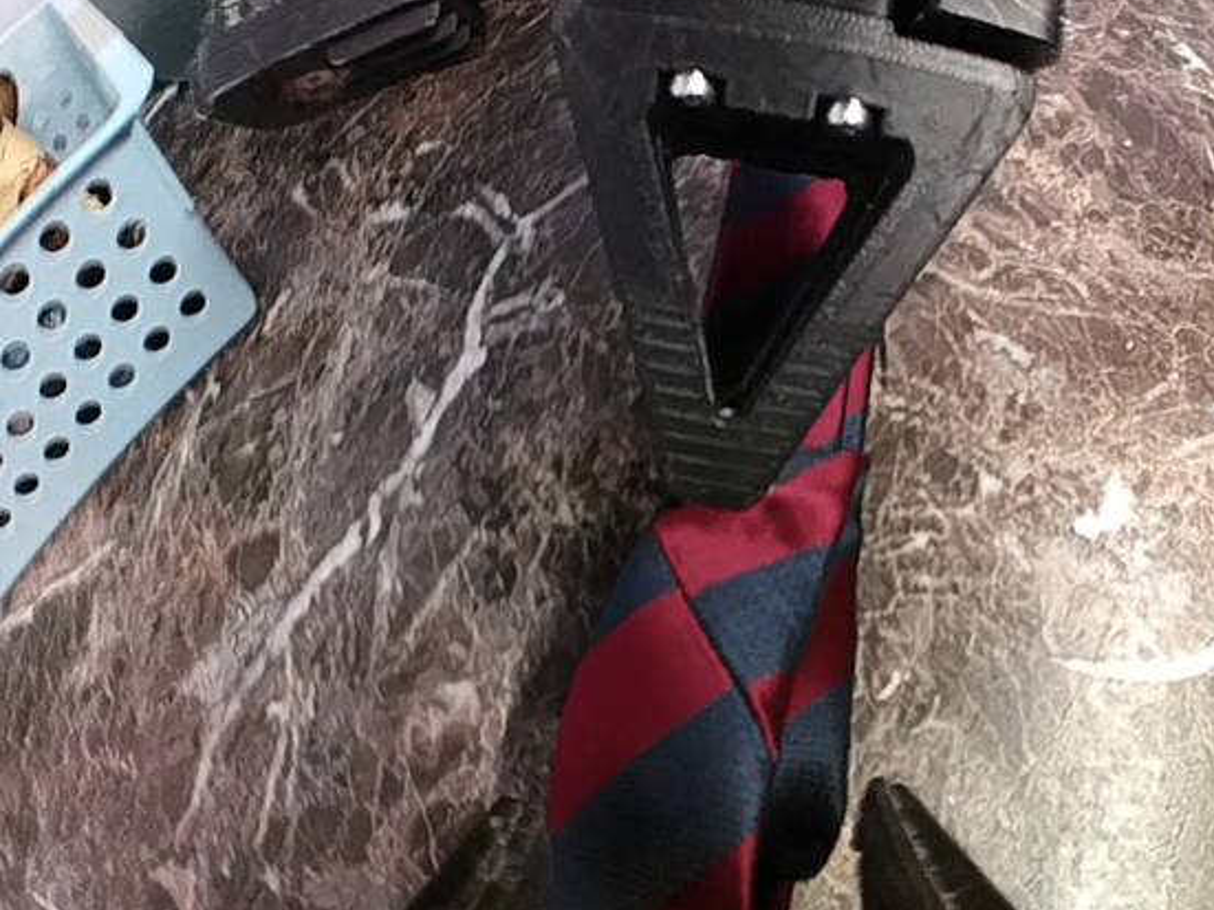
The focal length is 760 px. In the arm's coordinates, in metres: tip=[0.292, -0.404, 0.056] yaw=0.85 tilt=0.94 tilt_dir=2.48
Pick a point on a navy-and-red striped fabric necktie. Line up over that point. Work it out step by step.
Navy-and-red striped fabric necktie: at (697, 798)
Going straight down, the gripper lands at: (704, 826)
Gap right in the picture ≈ -0.001 m
Gap up in the picture ≈ 0.004 m
Picture right, in the arm's axes = (cos(yaw), sin(yaw)) = (cos(0.85), sin(0.85)) = (0.660, 0.751)
Picture up, in the arm's axes = (-sin(yaw), cos(yaw)) = (-0.751, 0.660)
Move = gap right × picture right + gap up × picture up = -0.001 × (0.660, 0.751) + 0.004 × (-0.751, 0.660) = (-0.004, 0.002) m
Target = tip + move = (0.292, -0.404) + (-0.004, 0.002) = (0.288, -0.402) m
Distance to move = √((-0.004)² + 0.002²) = 0.004 m
Already lined up (within 0.02 m)? 0.004 < 0.02, so yes
